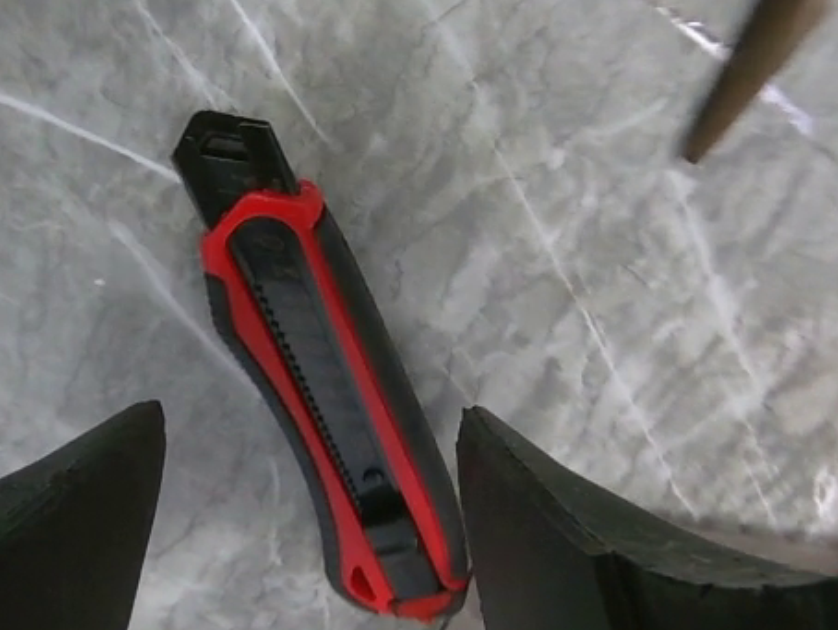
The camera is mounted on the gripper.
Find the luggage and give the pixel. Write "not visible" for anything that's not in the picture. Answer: not visible
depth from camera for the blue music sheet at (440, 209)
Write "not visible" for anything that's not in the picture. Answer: not visible
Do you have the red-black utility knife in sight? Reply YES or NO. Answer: YES
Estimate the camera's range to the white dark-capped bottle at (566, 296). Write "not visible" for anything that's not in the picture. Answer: not visible
